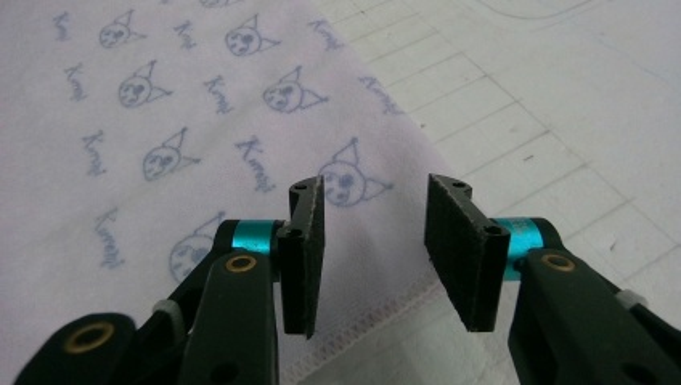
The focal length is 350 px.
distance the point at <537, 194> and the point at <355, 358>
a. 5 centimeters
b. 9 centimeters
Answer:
b. 9 centimeters
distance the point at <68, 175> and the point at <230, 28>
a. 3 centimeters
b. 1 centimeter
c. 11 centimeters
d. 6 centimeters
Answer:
c. 11 centimeters
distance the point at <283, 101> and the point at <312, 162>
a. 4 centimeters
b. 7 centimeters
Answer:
a. 4 centimeters
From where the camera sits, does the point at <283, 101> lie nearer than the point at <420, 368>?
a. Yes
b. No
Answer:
b. No
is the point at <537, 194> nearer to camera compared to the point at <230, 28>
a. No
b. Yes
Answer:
b. Yes
